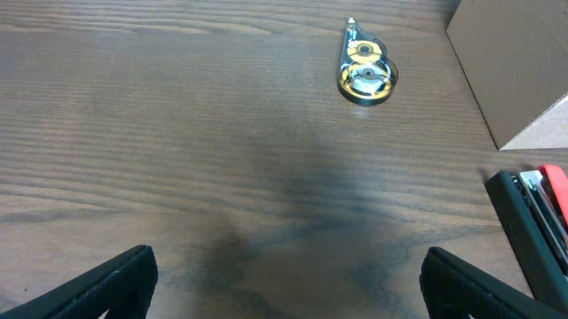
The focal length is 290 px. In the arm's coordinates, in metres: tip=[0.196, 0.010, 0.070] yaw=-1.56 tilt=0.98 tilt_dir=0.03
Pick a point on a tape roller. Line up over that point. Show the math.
Tape roller: at (367, 79)
Going straight down, the gripper lands at: (287, 289)
Error right in the picture ≈ 0.063 m
Error up in the picture ≈ 0.151 m
Picture right, in the arm's axes = (cos(yaw), sin(yaw)) = (cos(-1.56), sin(-1.56)) = (0.011, -1.000)
Picture up, in the arm's axes = (-sin(yaw), cos(yaw)) = (1.000, 0.011)
Move = error right × picture right + error up × picture up = 0.063 × (0.011, -1.000) + 0.151 × (1.000, 0.011) = (0.152, -0.061) m
New position = tip + move = (0.196, 0.010) + (0.152, -0.061) = (0.348, -0.051) m
Distance to move = √(0.152² + (-0.061)²) = 0.164 m
Lined up to begin with (within 0.02 m)? 0.164 ≥ 0.02, so no
